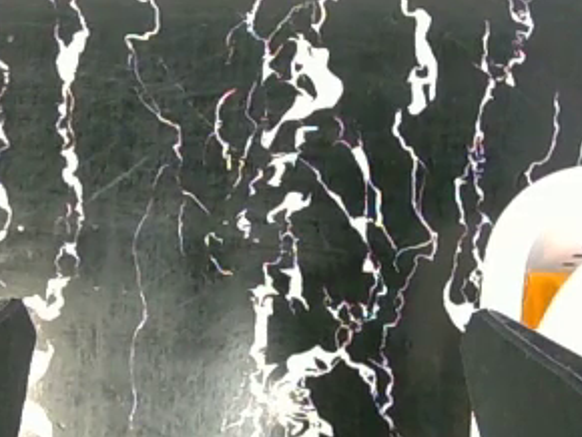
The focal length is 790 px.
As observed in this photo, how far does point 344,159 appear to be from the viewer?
39.0cm

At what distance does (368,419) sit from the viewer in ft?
1.243

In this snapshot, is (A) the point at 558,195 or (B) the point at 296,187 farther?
(B) the point at 296,187

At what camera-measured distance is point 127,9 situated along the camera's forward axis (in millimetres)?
400

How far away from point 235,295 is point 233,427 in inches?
2.53

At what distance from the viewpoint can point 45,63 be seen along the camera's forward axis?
15.73 inches

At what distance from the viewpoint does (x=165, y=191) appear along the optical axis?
392mm

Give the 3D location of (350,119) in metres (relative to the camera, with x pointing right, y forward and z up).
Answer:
(0.029, 0.391, 0.049)

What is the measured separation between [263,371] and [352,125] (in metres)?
0.128

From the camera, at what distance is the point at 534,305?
330 mm

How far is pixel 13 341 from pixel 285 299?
0.251 meters

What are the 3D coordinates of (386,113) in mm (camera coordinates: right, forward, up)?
(46, 391, 52)

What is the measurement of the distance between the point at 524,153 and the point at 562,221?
0.104 metres

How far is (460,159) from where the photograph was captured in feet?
1.271

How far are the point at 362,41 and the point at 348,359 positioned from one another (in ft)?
0.516

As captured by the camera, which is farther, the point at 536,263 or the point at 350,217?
the point at 350,217

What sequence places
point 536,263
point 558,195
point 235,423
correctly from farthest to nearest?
1. point 235,423
2. point 536,263
3. point 558,195

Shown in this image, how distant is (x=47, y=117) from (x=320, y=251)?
155mm

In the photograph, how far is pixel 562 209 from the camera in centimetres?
28.0

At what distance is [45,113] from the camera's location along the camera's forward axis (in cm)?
39.7

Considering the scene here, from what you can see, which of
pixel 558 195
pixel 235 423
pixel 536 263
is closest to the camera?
pixel 558 195

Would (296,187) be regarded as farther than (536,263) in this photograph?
Yes

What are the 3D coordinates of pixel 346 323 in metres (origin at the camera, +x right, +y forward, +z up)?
(0.026, 0.383, -0.051)
